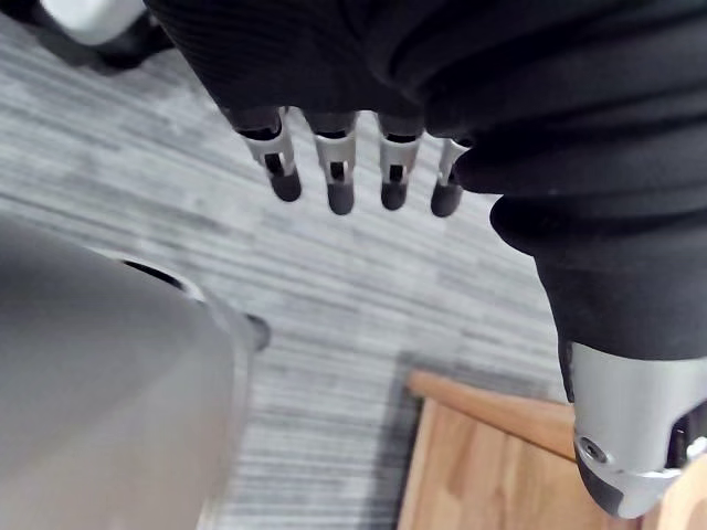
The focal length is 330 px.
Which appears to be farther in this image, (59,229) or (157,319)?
(59,229)

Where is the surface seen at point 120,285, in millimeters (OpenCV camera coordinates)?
(-99, 4, 137)

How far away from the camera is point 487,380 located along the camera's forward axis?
760mm

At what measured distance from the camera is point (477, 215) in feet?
2.55

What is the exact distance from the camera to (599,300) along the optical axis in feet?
0.20

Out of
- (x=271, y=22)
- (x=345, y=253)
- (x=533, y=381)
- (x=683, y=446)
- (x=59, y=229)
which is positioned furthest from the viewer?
(x=533, y=381)

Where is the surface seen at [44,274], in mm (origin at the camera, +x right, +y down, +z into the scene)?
(-107, -1, 113)

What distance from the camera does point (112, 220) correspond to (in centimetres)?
47.7

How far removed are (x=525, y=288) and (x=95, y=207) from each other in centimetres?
86.9

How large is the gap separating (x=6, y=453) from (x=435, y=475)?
1.799ft

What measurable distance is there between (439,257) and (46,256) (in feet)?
2.18

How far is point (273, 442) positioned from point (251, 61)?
59.0cm

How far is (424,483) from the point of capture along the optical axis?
1.766ft

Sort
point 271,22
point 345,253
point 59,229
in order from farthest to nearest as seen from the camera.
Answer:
point 345,253
point 59,229
point 271,22

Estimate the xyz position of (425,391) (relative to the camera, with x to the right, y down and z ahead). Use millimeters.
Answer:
(114, 206, 599)

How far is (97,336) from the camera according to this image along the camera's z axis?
4.66 inches

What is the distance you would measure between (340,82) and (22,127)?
59.6 cm

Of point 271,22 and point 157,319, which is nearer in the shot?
point 271,22

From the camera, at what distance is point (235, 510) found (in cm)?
52.3

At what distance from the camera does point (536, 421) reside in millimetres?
399

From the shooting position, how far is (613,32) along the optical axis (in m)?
0.04

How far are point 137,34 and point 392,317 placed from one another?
1.928 ft
